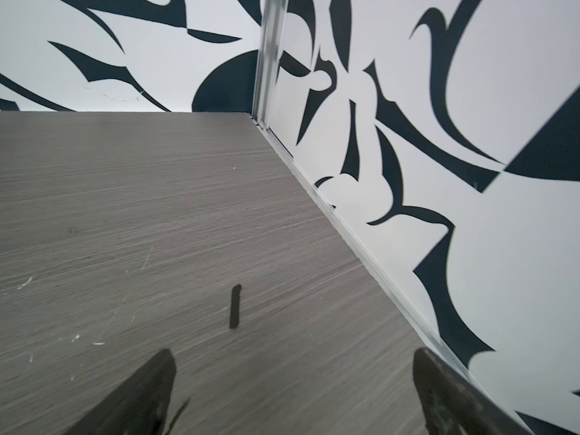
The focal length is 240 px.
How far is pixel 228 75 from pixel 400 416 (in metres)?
0.589

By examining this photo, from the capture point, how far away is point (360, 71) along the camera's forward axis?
0.339 m

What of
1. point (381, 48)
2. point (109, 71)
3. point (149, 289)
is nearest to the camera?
point (149, 289)

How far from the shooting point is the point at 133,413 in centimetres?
7.2

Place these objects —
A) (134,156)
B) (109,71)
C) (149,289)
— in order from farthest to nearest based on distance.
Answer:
(109,71)
(134,156)
(149,289)

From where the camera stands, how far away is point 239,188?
37.3 centimetres

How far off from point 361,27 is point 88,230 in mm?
401

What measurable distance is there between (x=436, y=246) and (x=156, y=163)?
0.401 m

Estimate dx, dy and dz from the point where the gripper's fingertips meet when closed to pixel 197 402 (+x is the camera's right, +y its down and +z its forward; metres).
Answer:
(-0.076, 0.080, 0.094)

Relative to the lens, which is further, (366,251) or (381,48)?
(366,251)

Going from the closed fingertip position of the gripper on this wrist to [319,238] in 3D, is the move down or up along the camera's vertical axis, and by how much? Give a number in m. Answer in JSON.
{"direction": "up", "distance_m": 0.024}

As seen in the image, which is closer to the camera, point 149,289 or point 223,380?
point 223,380

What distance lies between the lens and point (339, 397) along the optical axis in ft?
0.675

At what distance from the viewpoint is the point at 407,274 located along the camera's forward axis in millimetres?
330

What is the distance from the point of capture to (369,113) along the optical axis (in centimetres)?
34.2

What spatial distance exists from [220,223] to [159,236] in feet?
0.224

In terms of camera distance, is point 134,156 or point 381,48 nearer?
point 381,48

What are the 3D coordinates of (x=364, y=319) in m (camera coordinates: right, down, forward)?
(0.082, 0.104, 0.262)

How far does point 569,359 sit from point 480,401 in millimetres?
247

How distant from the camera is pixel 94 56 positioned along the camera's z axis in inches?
16.45

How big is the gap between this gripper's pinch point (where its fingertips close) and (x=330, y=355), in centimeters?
15.4

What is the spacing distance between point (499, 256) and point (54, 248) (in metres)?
0.441

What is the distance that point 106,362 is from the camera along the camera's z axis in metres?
0.198

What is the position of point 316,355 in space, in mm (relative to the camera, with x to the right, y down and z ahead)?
(26, 120, 226)

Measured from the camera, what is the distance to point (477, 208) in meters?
0.240

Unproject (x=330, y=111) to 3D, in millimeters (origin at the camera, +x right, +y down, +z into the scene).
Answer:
(71, -169, 415)

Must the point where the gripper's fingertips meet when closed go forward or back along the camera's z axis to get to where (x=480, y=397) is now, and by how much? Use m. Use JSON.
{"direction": "back", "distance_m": 0.029}
